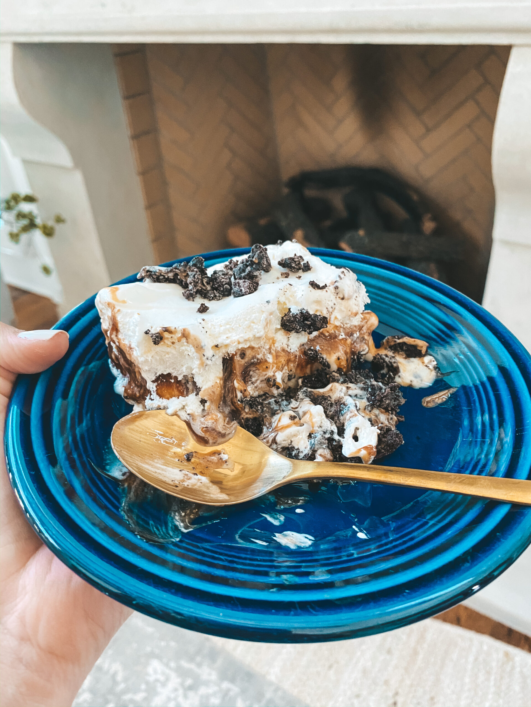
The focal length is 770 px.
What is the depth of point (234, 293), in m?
0.917
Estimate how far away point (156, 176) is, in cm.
183.8
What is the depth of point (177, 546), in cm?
78.9
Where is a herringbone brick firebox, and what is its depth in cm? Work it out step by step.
Location: (310, 126)
Opposite edges: (132, 131), (491, 134)
Span in pixels = √((491 − 132)² + (134 − 131)²) = 359 px
True span ≈ 82.0 cm
Depth = focal length × true span / span in pixels = 770 × 82.0 / 359 = 175.9 cm
